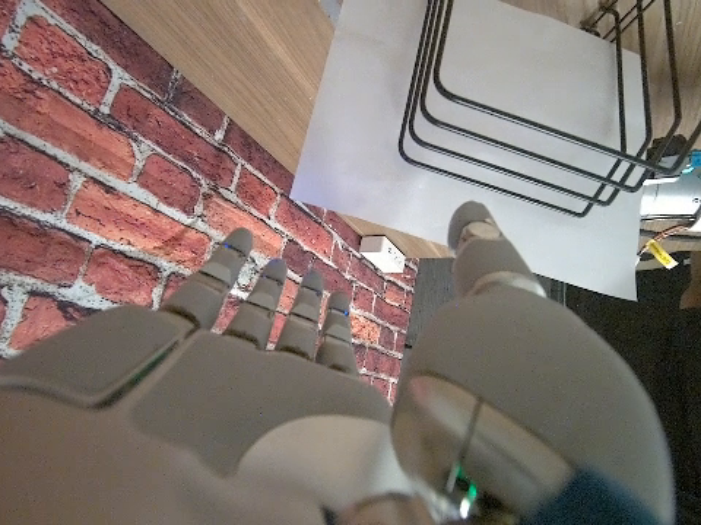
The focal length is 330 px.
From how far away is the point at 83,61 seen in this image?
39.9cm

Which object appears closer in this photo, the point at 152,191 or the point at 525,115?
the point at 525,115

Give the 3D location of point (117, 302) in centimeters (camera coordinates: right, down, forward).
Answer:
(-30.2, 4.9, 41.1)

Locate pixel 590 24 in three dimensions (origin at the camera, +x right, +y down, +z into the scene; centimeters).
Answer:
(22.9, -21.1, 33.0)

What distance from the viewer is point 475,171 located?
0.25 metres

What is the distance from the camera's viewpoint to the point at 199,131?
1.700ft

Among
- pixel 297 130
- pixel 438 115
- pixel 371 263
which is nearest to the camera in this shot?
pixel 438 115

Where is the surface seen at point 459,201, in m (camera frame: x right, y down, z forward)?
(0.081, -0.042, 0.250)

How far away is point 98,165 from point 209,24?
21.6cm

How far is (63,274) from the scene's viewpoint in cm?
36.9

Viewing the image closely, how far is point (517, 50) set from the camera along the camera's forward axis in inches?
11.44

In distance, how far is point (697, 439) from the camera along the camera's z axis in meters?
0.75

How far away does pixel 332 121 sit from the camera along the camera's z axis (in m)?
0.25

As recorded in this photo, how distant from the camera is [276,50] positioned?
42.8 cm

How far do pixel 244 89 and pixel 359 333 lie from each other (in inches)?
22.94

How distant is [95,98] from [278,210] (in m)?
0.31

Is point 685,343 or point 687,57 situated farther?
point 685,343

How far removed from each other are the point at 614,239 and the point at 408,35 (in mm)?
222

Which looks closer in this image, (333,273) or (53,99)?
(53,99)

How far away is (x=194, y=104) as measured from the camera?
1.682 ft

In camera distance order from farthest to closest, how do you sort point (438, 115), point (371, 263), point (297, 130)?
point (371, 263) > point (297, 130) > point (438, 115)

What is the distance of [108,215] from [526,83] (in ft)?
1.58

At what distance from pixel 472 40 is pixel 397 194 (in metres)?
0.15
